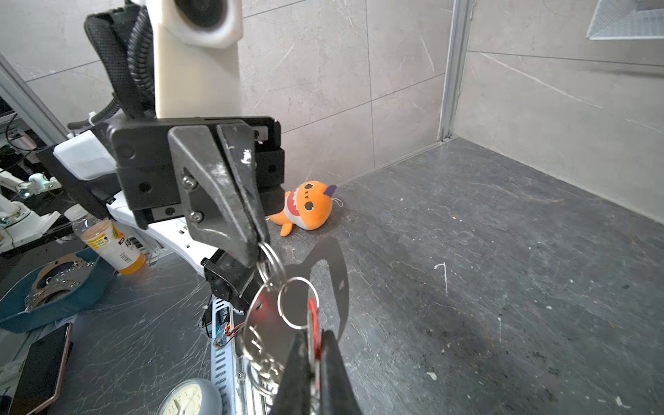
What's farther from the viewpoint: the juice bottle near <107, 244> or pixel <459, 108>?
pixel <459, 108>
Can you estimate how far pixel <594, 351> is from the juice bottle near <107, 244>, in meters?
0.933 m
Pixel <93, 302> is how far from the camera, in meters?
0.566 m
Would pixel <554, 123> be farther from the viewpoint than pixel <594, 351>? Answer yes or no.
yes
